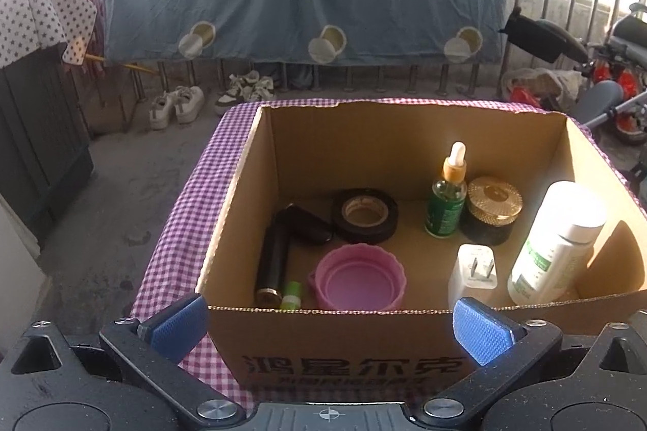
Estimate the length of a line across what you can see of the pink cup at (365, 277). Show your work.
Real size ≈ 7.1 cm
Edge pixels: (312, 277), (405, 277)
Size in the image = 405 - 312 = 93 px
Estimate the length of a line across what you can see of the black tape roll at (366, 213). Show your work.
Real size ≈ 6.2 cm
Edge pixels: (330, 216), (398, 216)
Size in the image = 398 - 330 = 68 px
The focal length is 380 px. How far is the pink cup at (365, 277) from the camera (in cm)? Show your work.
Depth = focal length * real size / size in the image = 380 * 7.1 / 93 = 29.0 cm
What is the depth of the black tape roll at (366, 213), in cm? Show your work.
Depth = focal length * real size / size in the image = 380 * 6.2 / 68 = 34.6 cm
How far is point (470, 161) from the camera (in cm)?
34.9
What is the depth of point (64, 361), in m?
0.065
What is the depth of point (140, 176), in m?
1.171
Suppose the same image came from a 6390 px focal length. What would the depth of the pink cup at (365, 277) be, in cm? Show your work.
Depth = focal length * real size / size in the image = 6390 * 7.1 / 93 = 487.8 cm
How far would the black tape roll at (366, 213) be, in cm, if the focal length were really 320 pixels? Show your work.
Depth = focal length * real size / size in the image = 320 * 6.2 / 68 = 29.2 cm
